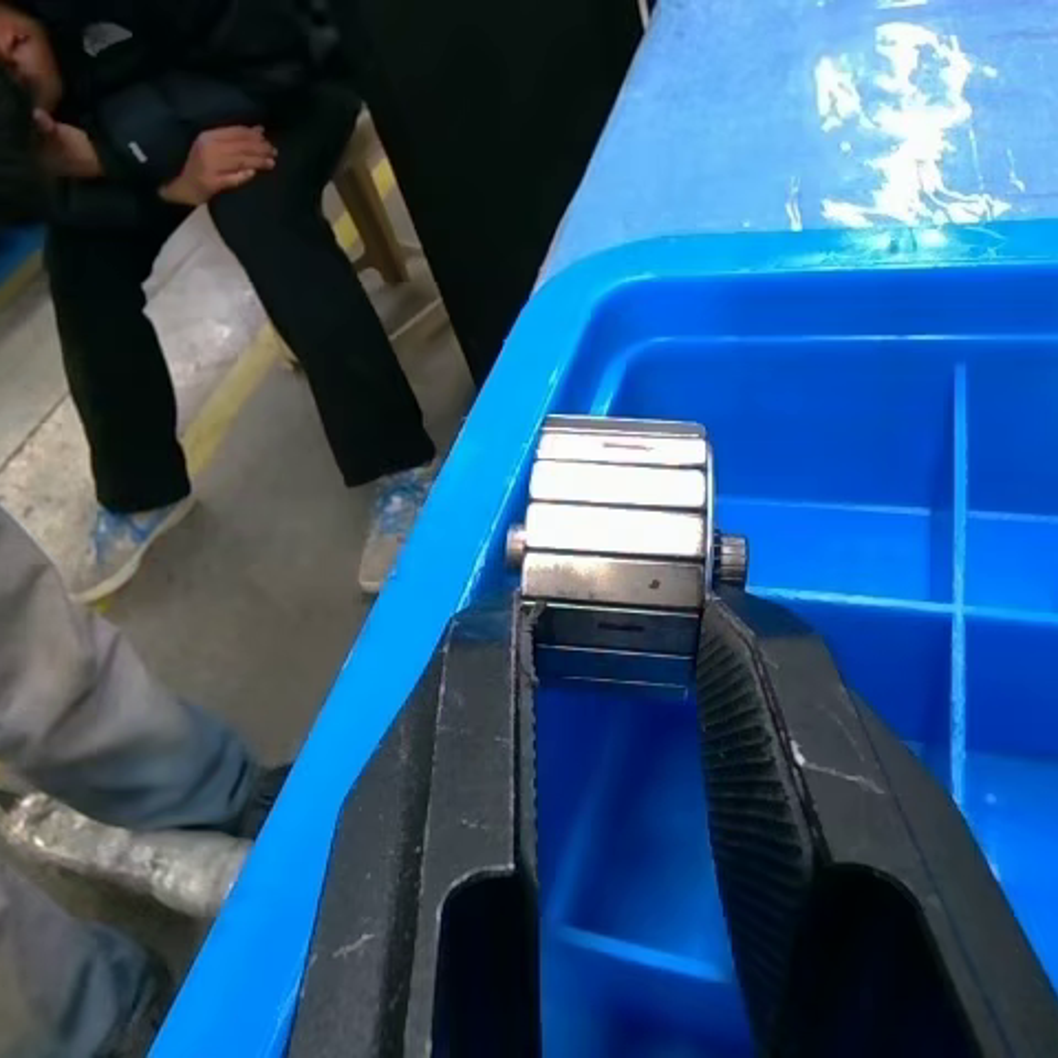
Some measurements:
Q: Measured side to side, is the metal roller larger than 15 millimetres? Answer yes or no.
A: Yes.
